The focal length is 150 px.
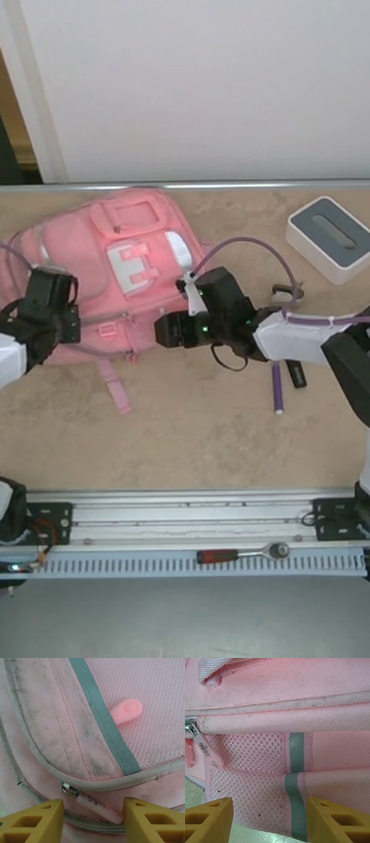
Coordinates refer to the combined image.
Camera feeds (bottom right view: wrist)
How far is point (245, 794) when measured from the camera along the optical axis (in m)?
0.109

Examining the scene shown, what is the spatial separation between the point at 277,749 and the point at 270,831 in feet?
0.188

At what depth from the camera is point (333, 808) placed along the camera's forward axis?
3.04 inches

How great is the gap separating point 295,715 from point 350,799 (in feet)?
0.182

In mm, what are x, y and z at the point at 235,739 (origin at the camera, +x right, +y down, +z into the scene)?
(-31, -8, 109)

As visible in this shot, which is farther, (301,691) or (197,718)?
(197,718)

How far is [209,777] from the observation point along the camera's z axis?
0.404 feet

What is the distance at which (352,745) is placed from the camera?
0.279ft

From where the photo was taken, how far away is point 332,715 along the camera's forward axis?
0.074 m

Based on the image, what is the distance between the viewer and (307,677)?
0.250 feet

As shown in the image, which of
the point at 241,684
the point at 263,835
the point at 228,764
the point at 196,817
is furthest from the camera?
the point at 263,835

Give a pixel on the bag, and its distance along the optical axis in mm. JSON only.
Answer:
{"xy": [301, 681], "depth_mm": 77}

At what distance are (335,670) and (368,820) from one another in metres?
0.069

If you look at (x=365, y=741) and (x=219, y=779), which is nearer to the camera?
(x=365, y=741)

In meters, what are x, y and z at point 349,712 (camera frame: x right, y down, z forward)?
(0.033, -0.018, 0.072)

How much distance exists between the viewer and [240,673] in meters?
0.094

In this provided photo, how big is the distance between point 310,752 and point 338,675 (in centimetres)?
4.3

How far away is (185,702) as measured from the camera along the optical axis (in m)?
0.114
